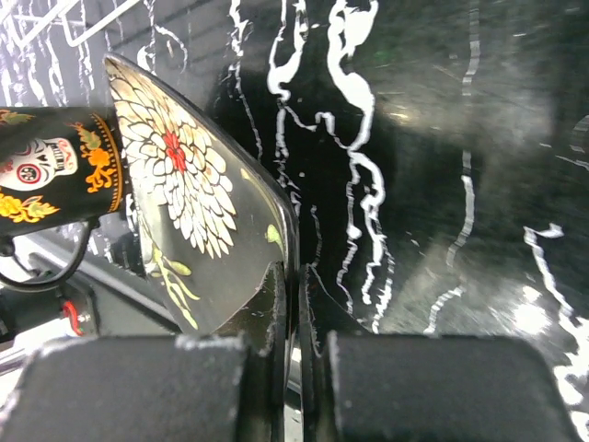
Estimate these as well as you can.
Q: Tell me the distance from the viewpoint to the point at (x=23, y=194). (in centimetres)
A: 26.4
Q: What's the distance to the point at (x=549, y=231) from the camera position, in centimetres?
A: 13.7
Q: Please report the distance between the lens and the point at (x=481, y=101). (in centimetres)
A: 14.0
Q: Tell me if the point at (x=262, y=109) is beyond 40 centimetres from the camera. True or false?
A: false
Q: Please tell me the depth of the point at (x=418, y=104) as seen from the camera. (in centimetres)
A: 15.5
